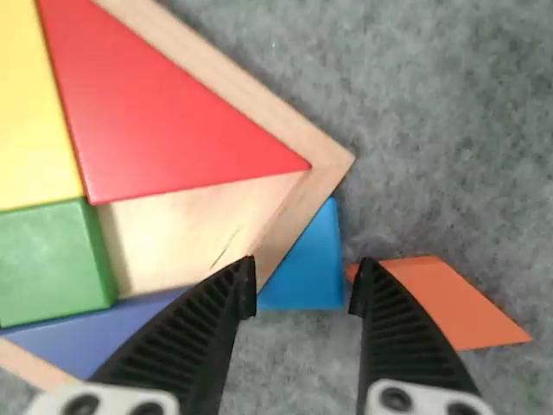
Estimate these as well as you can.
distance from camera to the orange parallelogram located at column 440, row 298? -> Roughly 13.5 cm
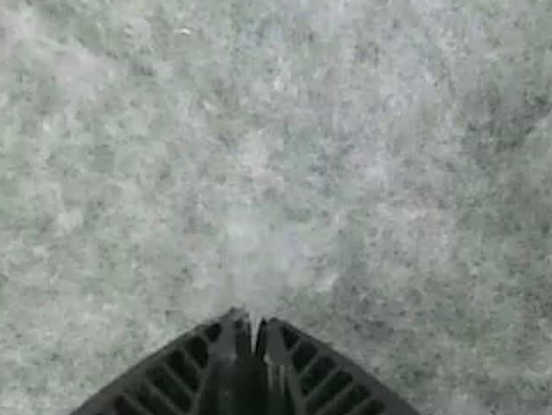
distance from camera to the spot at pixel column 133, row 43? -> Roughly 13.9 cm
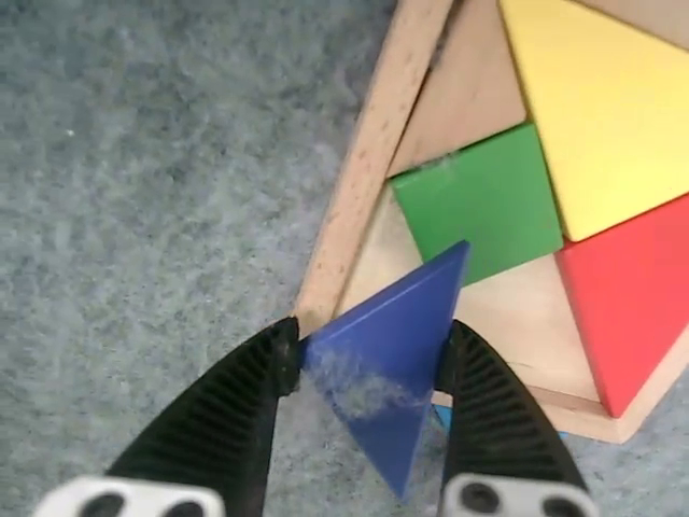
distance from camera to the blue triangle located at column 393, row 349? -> Roughly 12.4 cm
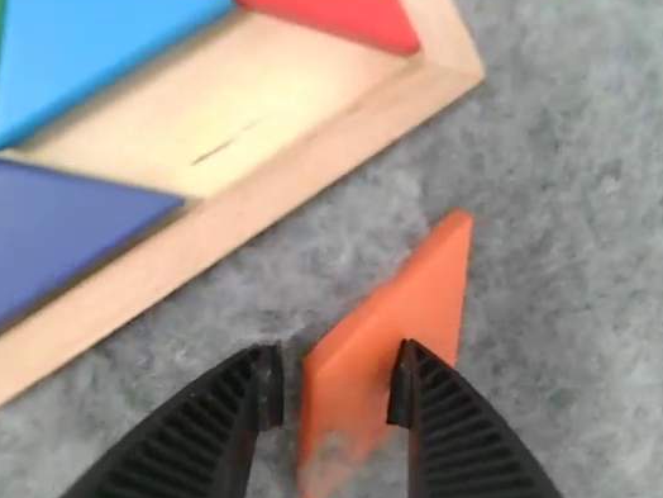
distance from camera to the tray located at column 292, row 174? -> Roughly 11.0 cm
